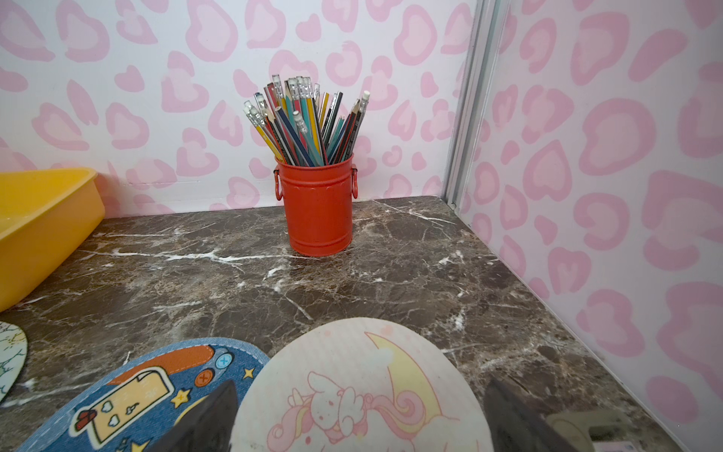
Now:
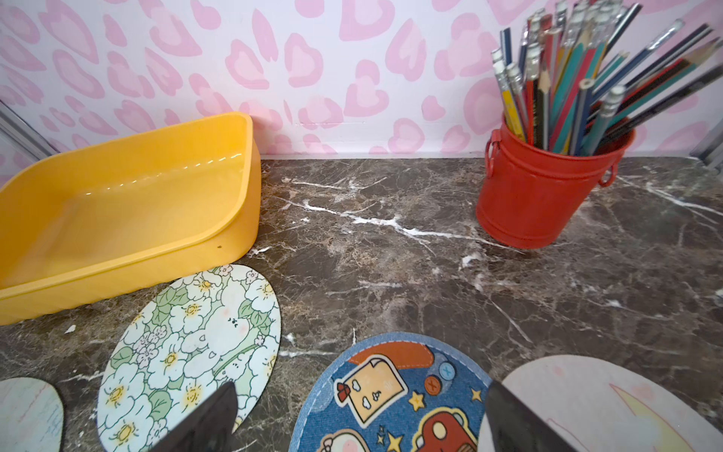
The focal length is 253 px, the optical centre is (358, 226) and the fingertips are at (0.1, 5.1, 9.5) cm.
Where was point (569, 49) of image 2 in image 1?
[282, 99]
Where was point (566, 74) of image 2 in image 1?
[287, 114]
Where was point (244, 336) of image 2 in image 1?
out of view
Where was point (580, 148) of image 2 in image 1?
[313, 162]
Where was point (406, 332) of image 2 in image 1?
[191, 339]
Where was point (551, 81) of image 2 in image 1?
[277, 117]
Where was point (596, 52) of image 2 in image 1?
[300, 103]
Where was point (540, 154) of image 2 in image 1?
[294, 169]
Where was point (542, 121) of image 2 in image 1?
[282, 144]
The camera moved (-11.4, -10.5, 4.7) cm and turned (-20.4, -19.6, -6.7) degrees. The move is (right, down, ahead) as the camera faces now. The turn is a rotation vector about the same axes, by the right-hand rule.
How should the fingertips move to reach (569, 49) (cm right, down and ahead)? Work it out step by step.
Same point in image 1: (282, 99)
Lens distortion: small
Corrected for the turn = (282, 99) rotated by (20.4, 19.6, 6.7) degrees = (388, -42)
Disparity in x = 388 - 569 = -181 px
Pixels from centre = 388 - 358 = 30 px
Depth = (focal length · move right - pixels from centre · move ahead) / disparity = (253 · (-11.4) - 30 · 4.7) / (-181) = (-2884.2 - 141) / (-181) = -3025.2 / (-181) = 16.7 cm
Right of the camera ≈ 14.0 cm
Down from the camera ≈ -10.9 cm
From the fingertips = (right, down, depth) - fingertips = (14.0, -10.9, 16.7) - (0.1, 5.1, 9.5) = (13.9, -16.0, 7.2) cm
Is that point where the fingertips would close? no
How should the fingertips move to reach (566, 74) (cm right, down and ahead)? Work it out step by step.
Same point in image 1: (287, 114)
Lens distortion: small
Corrected for the turn = (287, 114) rotated by (20.4, 19.6, 6.7) degrees = (392, -19)
Disparity in x = 392 - 566 = -174 px
Pixels from centre = 392 - 358 = 34 px
Depth = (focal length · move right - pixels from centre · move ahead) / disparity = (253 · (-11.4) - 34 · 4.7) / (-174) = (-2884.2 - 159.8) / (-174) = -3044 / (-174) = 17.5 cm
Right of the camera ≈ 14.5 cm
Down from the camera ≈ -9.8 cm
From the fingertips = (right, down, depth) - fingertips = (14.5, -9.8, 17.5) - (0.1, 5.1, 9.5) = (14.4, -14.9, 8.0) cm
Is that point where the fingertips would close? no
